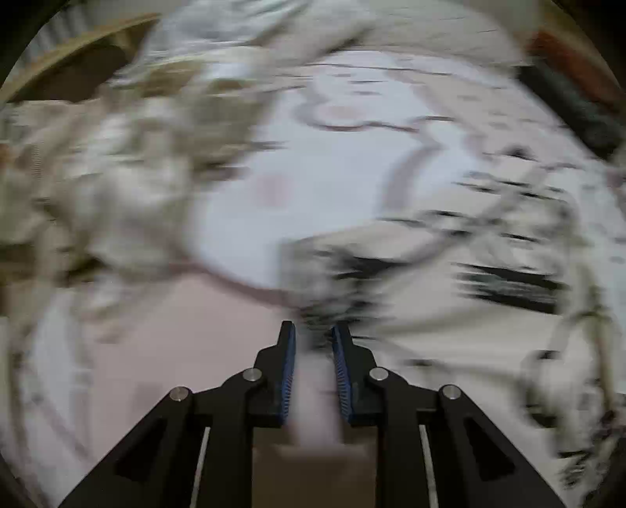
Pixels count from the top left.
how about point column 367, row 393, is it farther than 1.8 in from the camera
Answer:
yes
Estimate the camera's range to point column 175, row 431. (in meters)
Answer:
about 0.046 m
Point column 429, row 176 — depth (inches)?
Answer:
about 7.0 in
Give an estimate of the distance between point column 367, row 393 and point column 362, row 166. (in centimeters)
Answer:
about 17.9 cm
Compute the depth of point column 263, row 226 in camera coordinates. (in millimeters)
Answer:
about 169 mm
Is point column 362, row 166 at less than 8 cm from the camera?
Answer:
no
